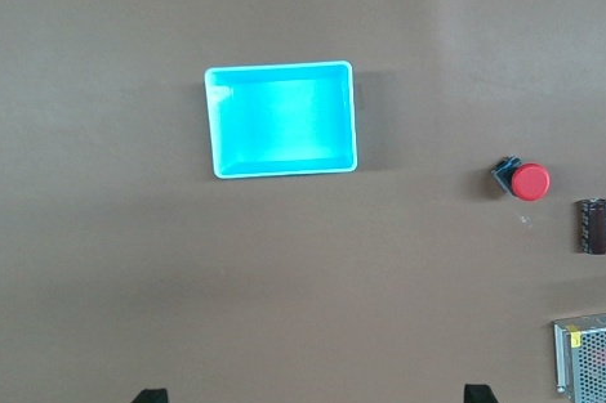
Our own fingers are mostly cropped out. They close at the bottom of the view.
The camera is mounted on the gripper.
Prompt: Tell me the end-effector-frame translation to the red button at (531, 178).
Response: Right 19.3cm, up 6.4cm, forward 34.8cm.

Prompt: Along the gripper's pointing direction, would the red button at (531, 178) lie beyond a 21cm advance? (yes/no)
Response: Yes.

